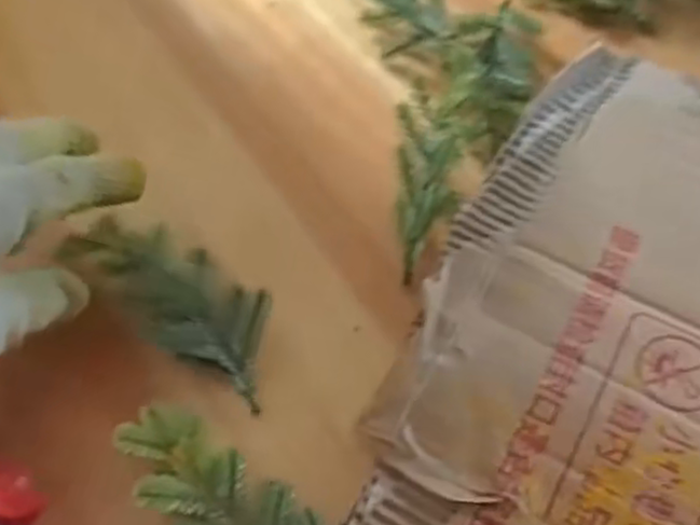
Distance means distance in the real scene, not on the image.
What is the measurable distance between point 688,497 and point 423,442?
0.106 metres

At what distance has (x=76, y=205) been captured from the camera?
0.315m

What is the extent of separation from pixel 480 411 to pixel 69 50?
1.078 feet

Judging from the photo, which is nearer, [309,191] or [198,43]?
[309,191]

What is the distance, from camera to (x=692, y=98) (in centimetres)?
40.9

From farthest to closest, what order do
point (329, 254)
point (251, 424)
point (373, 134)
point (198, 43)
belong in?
point (198, 43) > point (373, 134) > point (329, 254) > point (251, 424)

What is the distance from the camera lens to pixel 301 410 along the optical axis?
33.8cm

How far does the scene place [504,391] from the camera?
32.6 cm

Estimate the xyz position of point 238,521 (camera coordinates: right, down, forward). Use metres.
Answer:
(-0.042, 0.099, 0.298)

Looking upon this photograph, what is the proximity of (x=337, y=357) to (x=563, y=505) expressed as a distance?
11.6 centimetres

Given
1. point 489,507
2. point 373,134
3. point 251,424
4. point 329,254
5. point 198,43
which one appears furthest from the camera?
point 198,43

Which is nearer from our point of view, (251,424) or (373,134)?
(251,424)

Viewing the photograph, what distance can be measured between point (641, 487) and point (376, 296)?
5.60 inches

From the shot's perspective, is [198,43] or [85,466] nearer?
[85,466]

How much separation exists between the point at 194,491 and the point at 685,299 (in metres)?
0.231

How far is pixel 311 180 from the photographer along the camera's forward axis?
0.407m

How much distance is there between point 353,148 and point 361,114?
0.025 meters

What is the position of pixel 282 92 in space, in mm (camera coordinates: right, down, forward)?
(-39, -99, 443)

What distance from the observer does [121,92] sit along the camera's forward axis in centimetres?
43.7

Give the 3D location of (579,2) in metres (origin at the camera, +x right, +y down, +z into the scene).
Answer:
(0.142, -0.161, 0.465)

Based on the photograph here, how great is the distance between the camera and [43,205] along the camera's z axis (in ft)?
0.997

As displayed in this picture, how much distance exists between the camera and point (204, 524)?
11.68 inches

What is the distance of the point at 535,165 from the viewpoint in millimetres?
389
